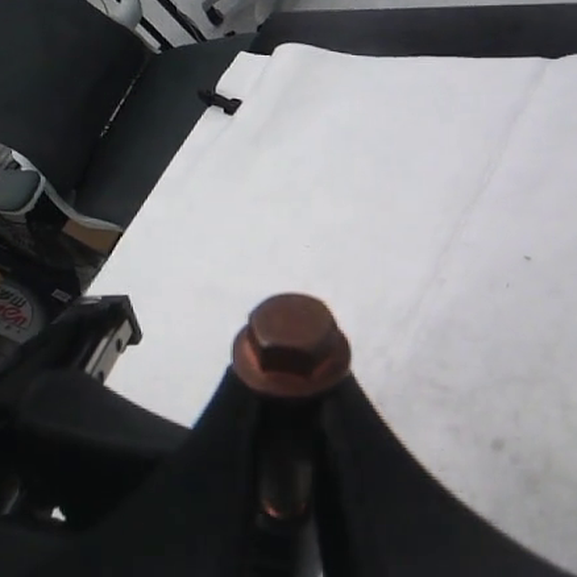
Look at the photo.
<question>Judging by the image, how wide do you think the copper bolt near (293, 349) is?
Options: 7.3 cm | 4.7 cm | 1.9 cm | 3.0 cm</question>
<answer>1.9 cm</answer>
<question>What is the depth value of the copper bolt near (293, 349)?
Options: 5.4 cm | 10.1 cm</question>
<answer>10.1 cm</answer>
